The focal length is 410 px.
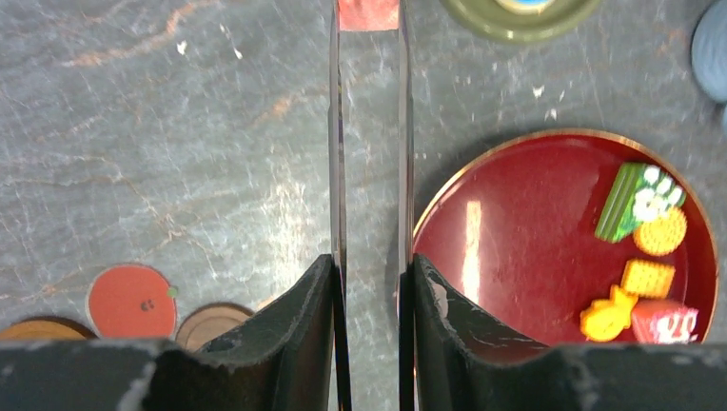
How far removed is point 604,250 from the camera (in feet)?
1.259

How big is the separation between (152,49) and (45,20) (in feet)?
0.290

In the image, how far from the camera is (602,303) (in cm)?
38.2

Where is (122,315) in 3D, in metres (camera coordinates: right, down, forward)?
(-0.224, 0.102, 0.386)

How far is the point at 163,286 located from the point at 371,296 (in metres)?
0.193

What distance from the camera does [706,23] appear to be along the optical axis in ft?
1.149

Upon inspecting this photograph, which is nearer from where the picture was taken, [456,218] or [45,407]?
[45,407]

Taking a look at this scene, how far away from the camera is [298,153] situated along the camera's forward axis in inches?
14.61

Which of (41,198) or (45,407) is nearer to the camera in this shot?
(45,407)

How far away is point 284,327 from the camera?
0.084m

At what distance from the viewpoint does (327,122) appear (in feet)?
1.204

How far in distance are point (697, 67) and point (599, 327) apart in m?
0.253

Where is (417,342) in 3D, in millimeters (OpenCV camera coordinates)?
(15, 38, 112)

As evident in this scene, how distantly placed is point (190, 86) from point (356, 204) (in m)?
0.176

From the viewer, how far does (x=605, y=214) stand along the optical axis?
37.2cm

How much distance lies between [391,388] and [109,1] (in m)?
0.429

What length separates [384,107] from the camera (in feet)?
1.205

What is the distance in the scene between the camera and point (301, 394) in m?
0.074

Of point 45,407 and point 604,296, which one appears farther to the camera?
point 604,296

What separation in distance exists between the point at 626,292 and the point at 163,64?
473 millimetres

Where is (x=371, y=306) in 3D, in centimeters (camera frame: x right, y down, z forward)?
(0.8, 9.7, 39.0)
